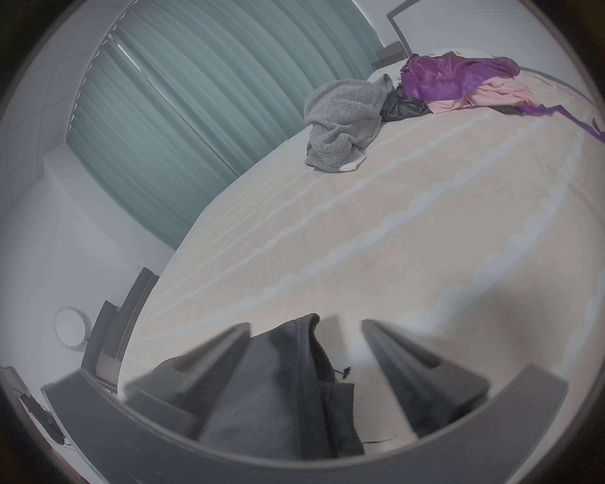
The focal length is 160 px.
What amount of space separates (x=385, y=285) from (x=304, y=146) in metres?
0.535

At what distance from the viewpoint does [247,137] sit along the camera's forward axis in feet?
3.997

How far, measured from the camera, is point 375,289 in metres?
0.100

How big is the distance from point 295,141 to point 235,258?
2.272 ft

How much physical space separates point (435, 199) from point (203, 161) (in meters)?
1.760

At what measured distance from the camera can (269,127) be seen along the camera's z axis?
118.3cm

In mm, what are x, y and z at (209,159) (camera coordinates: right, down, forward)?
(-872, -782, 1307)

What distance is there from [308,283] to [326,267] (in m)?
0.021

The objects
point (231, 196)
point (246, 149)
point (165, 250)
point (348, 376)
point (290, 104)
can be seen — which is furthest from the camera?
point (165, 250)

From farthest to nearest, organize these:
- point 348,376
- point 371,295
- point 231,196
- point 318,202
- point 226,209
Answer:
point 231,196
point 226,209
point 318,202
point 371,295
point 348,376

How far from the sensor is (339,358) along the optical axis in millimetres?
85

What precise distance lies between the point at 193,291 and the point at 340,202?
316 millimetres

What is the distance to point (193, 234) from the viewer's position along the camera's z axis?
0.749 meters

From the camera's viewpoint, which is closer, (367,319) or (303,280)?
(367,319)

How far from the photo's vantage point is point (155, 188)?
1.423m

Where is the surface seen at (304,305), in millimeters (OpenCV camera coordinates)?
(2, 50, 126)

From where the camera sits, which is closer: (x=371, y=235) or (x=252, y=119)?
(x=371, y=235)

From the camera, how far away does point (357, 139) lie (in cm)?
22.5

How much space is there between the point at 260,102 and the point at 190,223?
1.585 m

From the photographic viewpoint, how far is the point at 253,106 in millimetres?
1048

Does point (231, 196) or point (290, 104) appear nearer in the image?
point (231, 196)

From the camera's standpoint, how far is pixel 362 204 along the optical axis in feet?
0.524

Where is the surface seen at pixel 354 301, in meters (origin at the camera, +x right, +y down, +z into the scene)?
(0.036, 0.040, 0.104)
